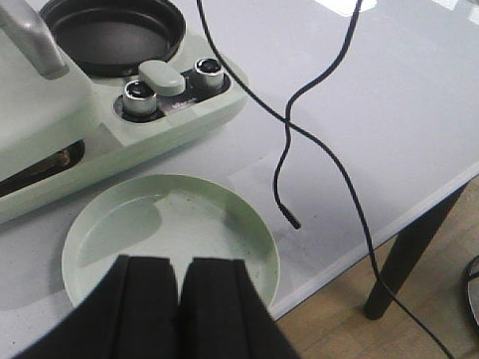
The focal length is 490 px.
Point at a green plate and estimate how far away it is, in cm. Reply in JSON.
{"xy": [177, 218], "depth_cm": 46.5}
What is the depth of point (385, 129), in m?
0.579
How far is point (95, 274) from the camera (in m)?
0.418
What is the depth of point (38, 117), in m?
0.386
